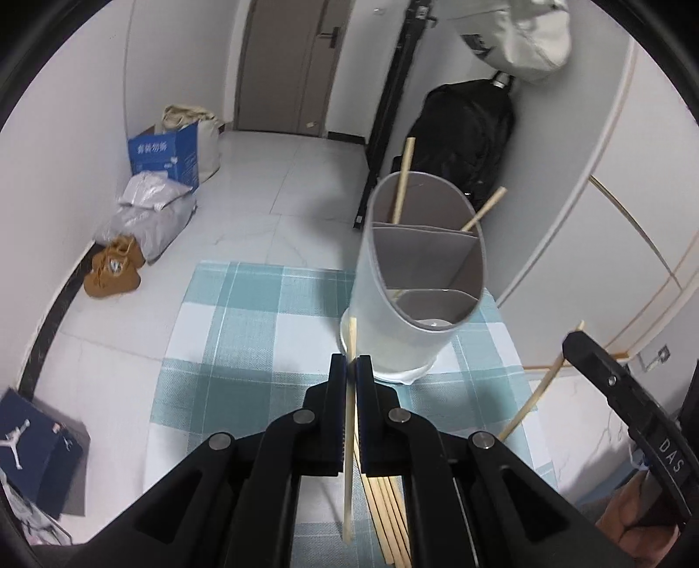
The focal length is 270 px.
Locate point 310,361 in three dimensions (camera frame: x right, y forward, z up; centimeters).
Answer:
(-3.9, 26.9, -6.5)

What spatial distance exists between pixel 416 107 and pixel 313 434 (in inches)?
47.50

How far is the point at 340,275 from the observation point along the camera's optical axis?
1.188ft

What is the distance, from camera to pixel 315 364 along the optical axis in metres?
0.268

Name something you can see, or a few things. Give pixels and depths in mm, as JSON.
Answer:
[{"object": "grey utensil holder", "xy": [420, 271], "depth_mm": 239}, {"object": "teal checked cloth", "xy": [245, 332], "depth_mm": 273}]

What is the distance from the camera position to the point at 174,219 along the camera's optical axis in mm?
875

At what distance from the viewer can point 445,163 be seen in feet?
1.308

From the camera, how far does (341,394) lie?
0.089 metres

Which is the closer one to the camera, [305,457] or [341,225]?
[305,457]

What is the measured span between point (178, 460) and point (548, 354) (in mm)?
888

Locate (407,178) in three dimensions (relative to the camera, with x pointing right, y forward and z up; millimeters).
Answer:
(50, 211, 103)

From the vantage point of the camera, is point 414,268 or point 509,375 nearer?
point 414,268

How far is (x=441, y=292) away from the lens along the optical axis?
212 millimetres

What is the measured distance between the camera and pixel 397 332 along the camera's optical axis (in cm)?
20.6

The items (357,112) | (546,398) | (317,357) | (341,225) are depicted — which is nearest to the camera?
(317,357)

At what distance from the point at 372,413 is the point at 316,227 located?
113.1 centimetres

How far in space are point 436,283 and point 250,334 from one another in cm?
19.9

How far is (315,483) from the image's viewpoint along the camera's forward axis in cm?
18.8
